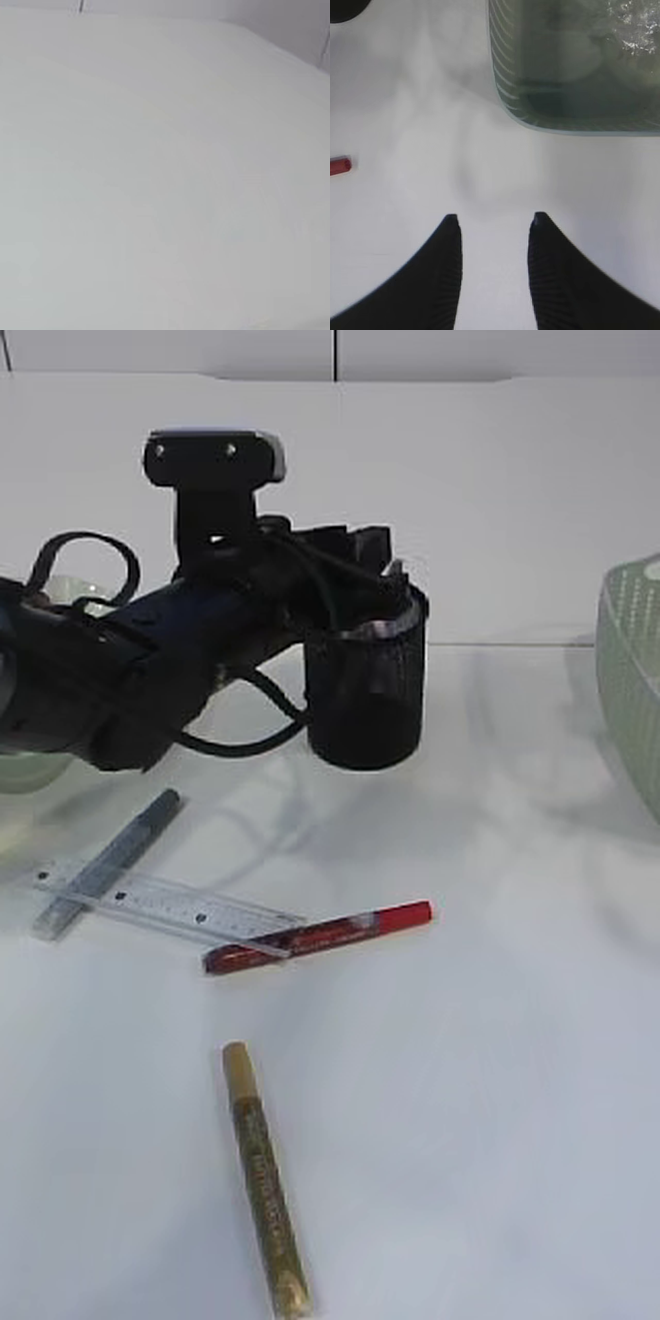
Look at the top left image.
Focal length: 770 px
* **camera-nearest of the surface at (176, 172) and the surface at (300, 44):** The surface at (176, 172).
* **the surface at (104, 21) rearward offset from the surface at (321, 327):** 45.1 centimeters.
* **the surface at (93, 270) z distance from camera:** 41.6 centimeters.
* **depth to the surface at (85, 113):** 61.2 centimeters.
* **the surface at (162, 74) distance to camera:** 74.3 centimeters.
